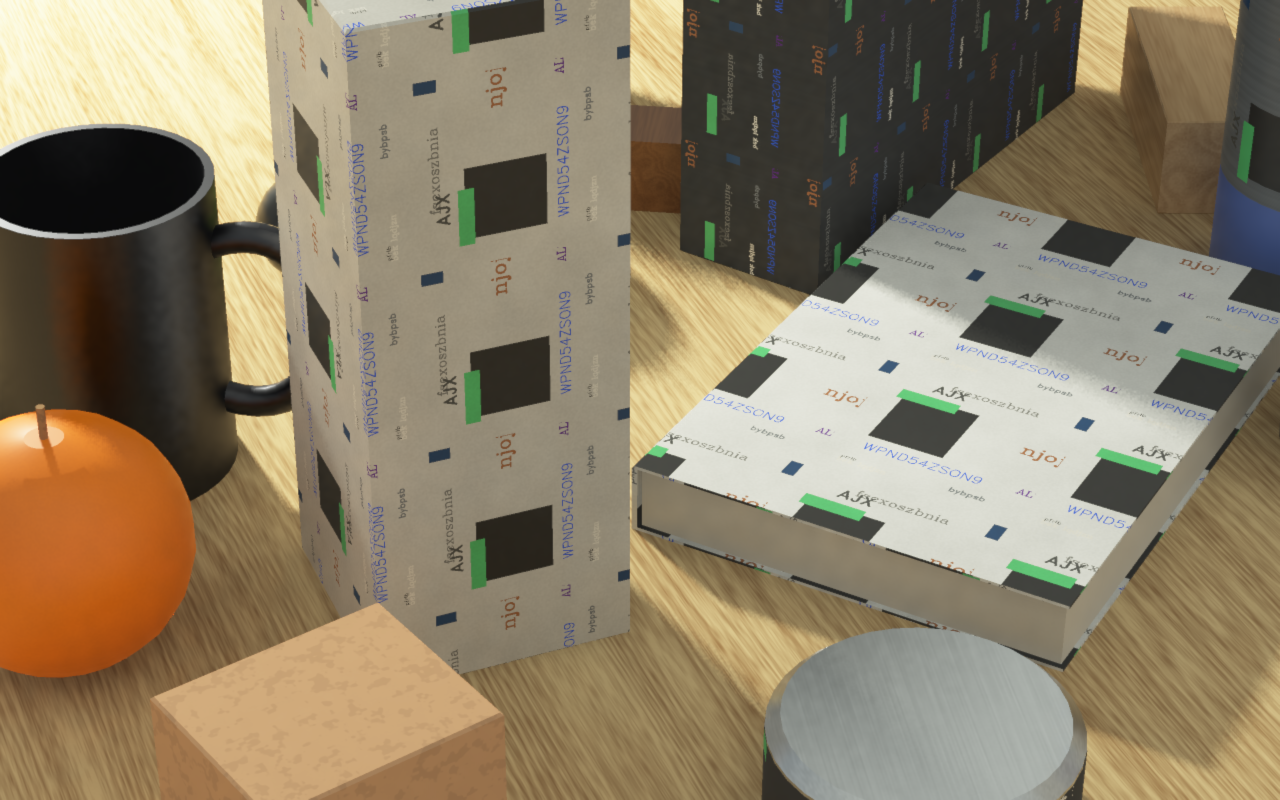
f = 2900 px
### The mug at [125, 291] or the block at [1178, 100], which one's closer?
That's the mug.

### What's the camera depth reading for the spot at pixel [621, 469]?
Close to 81.9 centimetres.

### what's the real distance the book at [974, 421] to the block at [1178, 100]
approx 21.5 centimetres

### Estimate the true distance between the spot at pixel [544, 295] and the mug at [125, 291].
Roughly 15.0 centimetres.

### Checking: how far is the spot at pixel [403, 513] from the spot at pixel [418, 198]?
Somewhere around 9.7 centimetres.

